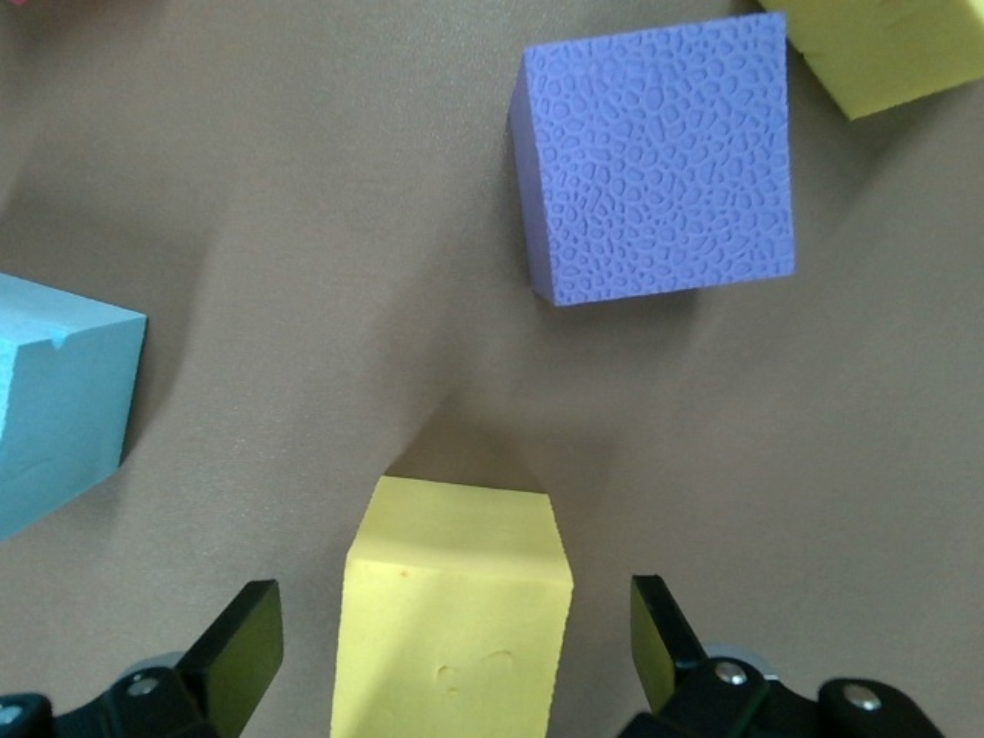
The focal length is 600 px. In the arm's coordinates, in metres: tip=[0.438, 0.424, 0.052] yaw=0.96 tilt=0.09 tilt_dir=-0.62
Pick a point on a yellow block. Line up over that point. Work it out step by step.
Yellow block: at (455, 595)
Spot straight below the gripper: (456, 588)
Gap right in the picture ≈ 0.000 m
Gap up in the picture ≈ 0.003 m
Picture right, in the arm's axes = (cos(yaw), sin(yaw)) = (cos(0.96), sin(0.96)) = (0.574, 0.819)
Picture up, in the arm's axes = (-sin(yaw), cos(yaw)) = (-0.819, 0.574)
Move = gap right * picture right + gap up * picture up = 0.000 * (0.574, 0.819) + 0.003 * (-0.819, 0.574) = (-0.002, 0.002) m
New position = tip + move = (0.438, 0.424) + (-0.002, 0.002) = (0.436, 0.426) m
Length of the move = sqrt((-0.002)^2 + 0.002^2) = 0.003 m
Lined up before moving (within 0.02 m)? 0.003 < 0.02, so yes
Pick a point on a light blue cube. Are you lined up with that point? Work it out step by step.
Light blue cube: at (69, 346)
Spot straight below the gripper: (456, 588)
Gap right in the picture ≈ -0.105 m
Gap up in the picture ≈ 0.067 m
Picture right, in the arm's axes = (cos(yaw), sin(yaw)) = (cos(0.96), sin(0.96)) = (0.574, 0.819)
Picture up, in the arm's axes = (-sin(yaw), cos(yaw)) = (-0.819, 0.574)
Move = gap right * picture right + gap up * picture up = -0.105 * (0.574, 0.819) + 0.067 * (-0.819, 0.574) = (-0.115, -0.048) m
New position = tip + move = (0.438, 0.424) + (-0.115, -0.048) = (0.323, 0.376) m
Length of the move = sqrt((-0.115)^2 + (-0.048)^2) = 0.125 m
Lined up (within 0.02 m)? 0.125 >= 0.02, so no
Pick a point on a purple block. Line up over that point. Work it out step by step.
Purple block: at (651, 134)
Spot straight below the gripper: (456, 588)
Gap right in the picture ≈ 0.049 m
Gap up in the picture ≈ 0.117 m
Picture right, in the arm's axes = (cos(yaw), sin(yaw)) = (cos(0.96), sin(0.96)) = (0.574, 0.819)
Picture up, in the arm's axes = (-sin(yaw), cos(yaw)) = (-0.819, 0.574)
Move = gap right * picture right + gap up * picture up = 0.049 * (0.574, 0.819) + 0.117 * (-0.819, 0.574) = (-0.068, 0.107) m
New position = tip + move = (0.438, 0.424) + (-0.068, 0.107) = (0.370, 0.531) m
Length of the move = sqrt((-0.068)^2 + 0.107^2) = 0.127 m
Lined up before moving (within 0.02 m)? 0.127 >= 0.02, so no
